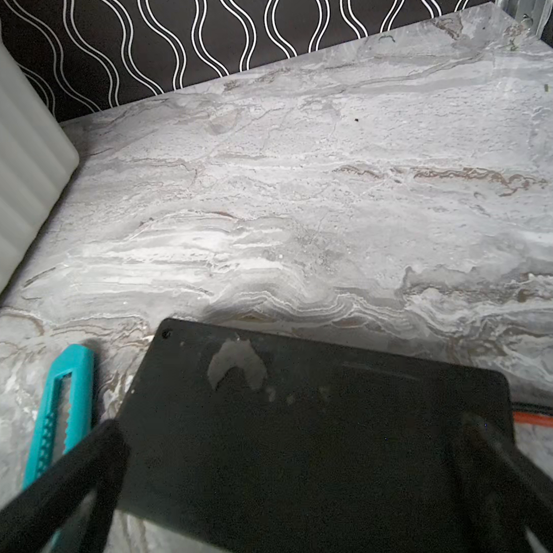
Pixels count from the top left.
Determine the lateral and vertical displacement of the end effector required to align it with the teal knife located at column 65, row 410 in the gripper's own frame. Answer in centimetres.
left: 11 centimetres, then down: 6 centimetres
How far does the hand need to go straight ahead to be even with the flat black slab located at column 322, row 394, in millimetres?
28 millimetres
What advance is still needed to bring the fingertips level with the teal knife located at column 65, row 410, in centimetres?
5 centimetres
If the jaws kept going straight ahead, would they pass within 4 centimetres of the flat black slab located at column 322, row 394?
yes
